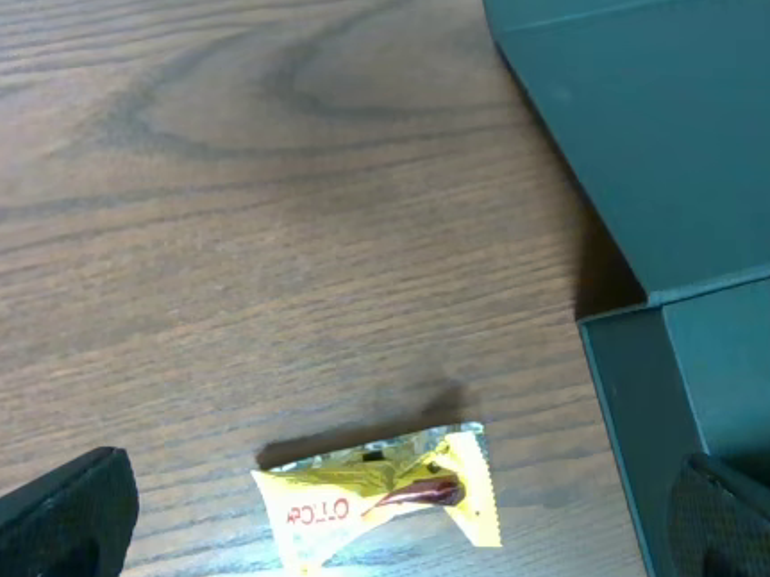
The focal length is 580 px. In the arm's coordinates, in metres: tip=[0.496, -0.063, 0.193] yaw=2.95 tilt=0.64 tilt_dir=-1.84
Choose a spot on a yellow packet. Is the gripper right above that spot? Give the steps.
Yellow packet: at (343, 490)
Spot straight below the gripper: (369, 414)
Error right in the image ≈ -0.011 m
Error up in the image ≈ -0.031 m
Image right, in the arm's axes = (cos(yaw), sin(yaw)) = (cos(2.95), sin(2.95)) = (-0.982, 0.190)
Image up, in the arm's axes = (-sin(yaw), cos(yaw)) = (-0.190, -0.982)
Move = error right × image right + error up × image up = -0.011 × (-0.982, 0.190) + (-0.031) × (-0.190, -0.982) = (0.017, 0.028) m
Target = tip + move = (0.496, -0.063) + (0.017, 0.028) = (0.513, -0.035) m
Length of the move = √(0.017² + 0.028²) = 0.033 m
Lined up (within 0.02 m)? 0.033 ≥ 0.02, so no
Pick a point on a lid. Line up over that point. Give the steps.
Lid: at (756, 120)
Spot straight below the gripper: (369, 414)
Error right in the image ≈ 0.179 m
Error up in the image ≈ 0.139 m
Image right, in the arm's axes = (cos(yaw), sin(yaw)) = (cos(2.95), sin(2.95)) = (-0.982, 0.190)
Image up, in the arm's axes = (-sin(yaw), cos(yaw)) = (-0.190, -0.982)
Move = error right × image right + error up × image up = 0.179 × (-0.982, 0.190) + 0.139 × (-0.190, -0.982) = (-0.202, -0.102) m
Target = tip + move = (0.496, -0.063) + (-0.202, -0.102) = (0.294, -0.165) m
Length of the move = √((-0.202)² + (-0.102)²) = 0.226 m
Lined up already (within 0.02 m)? 0.226 ≥ 0.02, so no
